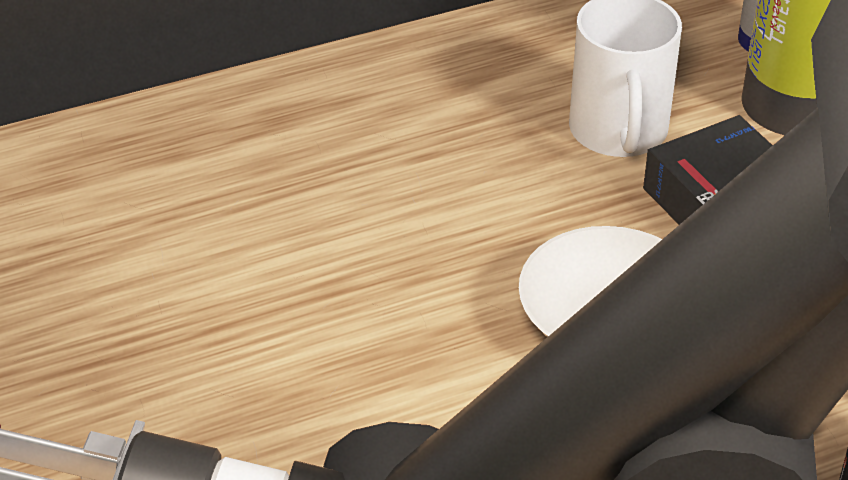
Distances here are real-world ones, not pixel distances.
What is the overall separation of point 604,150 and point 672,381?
553 millimetres

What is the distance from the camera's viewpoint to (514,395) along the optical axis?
0.87m

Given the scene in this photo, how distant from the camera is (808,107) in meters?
1.35

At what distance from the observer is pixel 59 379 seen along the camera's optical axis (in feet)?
3.87

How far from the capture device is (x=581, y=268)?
1.24 meters

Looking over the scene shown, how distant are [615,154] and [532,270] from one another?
0.17 meters

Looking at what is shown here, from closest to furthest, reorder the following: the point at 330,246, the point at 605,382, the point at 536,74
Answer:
the point at 605,382, the point at 330,246, the point at 536,74

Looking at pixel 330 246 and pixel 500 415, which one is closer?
pixel 500 415

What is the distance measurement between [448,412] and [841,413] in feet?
0.86

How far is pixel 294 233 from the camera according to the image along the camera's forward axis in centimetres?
128.5

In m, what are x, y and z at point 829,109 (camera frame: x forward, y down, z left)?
(0.743, -0.056, -0.174)

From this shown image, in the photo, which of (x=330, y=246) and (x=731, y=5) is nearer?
(x=330, y=246)

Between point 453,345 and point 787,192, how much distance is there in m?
0.47

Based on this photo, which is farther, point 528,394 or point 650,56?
point 650,56

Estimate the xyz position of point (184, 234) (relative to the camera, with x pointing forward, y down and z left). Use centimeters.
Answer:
(128.4, -0.4, 17.8)

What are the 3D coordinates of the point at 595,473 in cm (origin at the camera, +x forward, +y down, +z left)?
(86.3, 11.7, -8.6)

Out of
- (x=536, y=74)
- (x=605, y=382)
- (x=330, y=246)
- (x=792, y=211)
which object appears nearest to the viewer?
(x=792, y=211)

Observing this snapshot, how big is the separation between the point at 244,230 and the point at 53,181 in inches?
6.32

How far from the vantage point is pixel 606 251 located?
1248 mm

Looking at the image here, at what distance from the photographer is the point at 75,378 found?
3.867 ft

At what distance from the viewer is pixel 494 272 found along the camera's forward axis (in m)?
1.26

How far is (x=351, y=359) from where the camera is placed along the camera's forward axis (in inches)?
46.95

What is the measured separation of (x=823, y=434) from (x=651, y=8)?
0.38 meters
